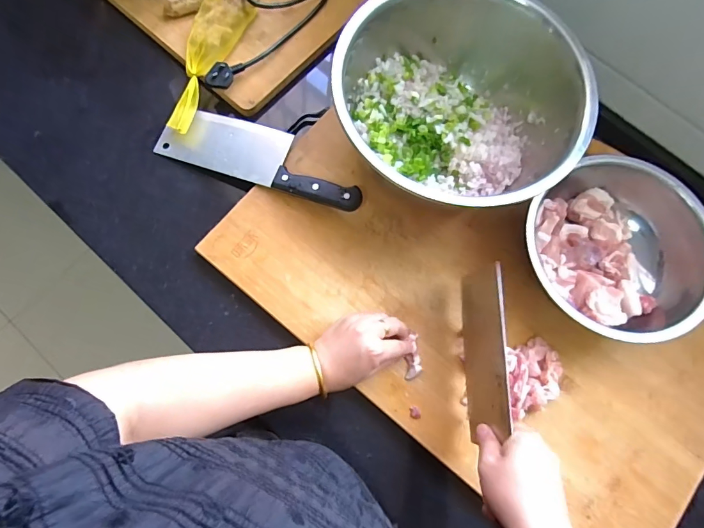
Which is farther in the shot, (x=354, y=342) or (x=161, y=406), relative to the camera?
(x=354, y=342)

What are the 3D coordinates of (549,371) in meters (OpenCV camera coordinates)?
(0.213, 0.118, 0.462)

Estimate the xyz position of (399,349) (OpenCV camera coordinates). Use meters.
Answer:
(0.048, 0.089, 0.423)

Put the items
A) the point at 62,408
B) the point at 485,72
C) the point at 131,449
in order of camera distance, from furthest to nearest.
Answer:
the point at 485,72 → the point at 62,408 → the point at 131,449

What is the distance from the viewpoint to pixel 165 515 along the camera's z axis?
0.161m

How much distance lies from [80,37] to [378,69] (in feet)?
1.429

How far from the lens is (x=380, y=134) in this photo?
487mm

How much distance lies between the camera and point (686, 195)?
47.8 cm

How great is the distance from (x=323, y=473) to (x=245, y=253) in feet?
0.842

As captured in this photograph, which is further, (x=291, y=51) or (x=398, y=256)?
(x=291, y=51)

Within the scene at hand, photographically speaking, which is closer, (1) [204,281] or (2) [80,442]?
(2) [80,442]

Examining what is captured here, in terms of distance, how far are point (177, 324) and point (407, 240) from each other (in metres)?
0.297

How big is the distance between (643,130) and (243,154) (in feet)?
1.673

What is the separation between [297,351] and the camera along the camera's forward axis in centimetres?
40.6

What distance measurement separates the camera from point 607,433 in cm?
47.2

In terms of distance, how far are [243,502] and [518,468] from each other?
24.4 cm

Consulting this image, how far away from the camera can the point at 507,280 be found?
0.495 metres

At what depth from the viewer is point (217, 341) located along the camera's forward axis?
0.465 meters

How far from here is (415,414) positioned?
448 millimetres

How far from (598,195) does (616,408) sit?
0.245 metres

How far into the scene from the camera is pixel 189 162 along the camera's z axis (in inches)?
20.02

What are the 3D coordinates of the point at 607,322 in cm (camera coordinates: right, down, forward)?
(27.0, 6.2, 45.8)

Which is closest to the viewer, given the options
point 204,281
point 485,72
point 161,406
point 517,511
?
point 161,406
